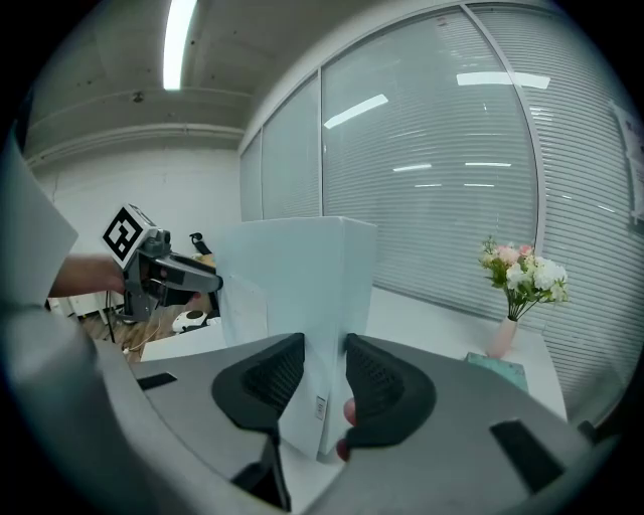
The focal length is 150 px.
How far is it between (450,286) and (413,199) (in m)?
0.416

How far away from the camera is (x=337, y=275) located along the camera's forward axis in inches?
3.76

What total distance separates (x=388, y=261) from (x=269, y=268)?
0.739m

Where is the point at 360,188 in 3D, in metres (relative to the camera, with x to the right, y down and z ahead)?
(0.208, -0.393, 0.793)

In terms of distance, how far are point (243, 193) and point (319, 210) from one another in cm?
212.0

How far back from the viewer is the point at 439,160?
0.479 meters

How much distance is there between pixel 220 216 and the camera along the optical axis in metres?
2.483

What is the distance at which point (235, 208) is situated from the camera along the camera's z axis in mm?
2608

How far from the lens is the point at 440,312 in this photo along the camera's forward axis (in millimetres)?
535

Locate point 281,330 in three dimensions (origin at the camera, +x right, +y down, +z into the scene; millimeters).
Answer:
(-36, 61, 122)

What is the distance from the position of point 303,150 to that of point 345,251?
51.43 inches

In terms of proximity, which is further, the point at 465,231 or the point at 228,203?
the point at 228,203

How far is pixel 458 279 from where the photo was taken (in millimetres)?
517

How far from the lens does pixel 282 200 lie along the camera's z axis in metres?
1.414

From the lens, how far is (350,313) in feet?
0.350

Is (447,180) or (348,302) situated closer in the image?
(348,302)

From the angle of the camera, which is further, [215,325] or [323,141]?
[323,141]

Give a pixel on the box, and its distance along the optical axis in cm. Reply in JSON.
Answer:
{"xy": [301, 293], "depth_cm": 10.9}
